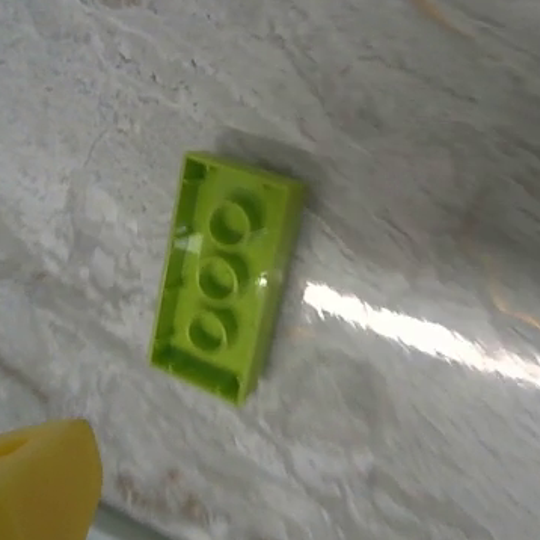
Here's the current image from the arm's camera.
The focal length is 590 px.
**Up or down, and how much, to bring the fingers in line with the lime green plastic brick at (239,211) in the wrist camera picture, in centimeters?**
up: 0.9

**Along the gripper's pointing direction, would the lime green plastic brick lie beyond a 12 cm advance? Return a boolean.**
false

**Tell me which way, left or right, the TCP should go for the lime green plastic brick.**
left

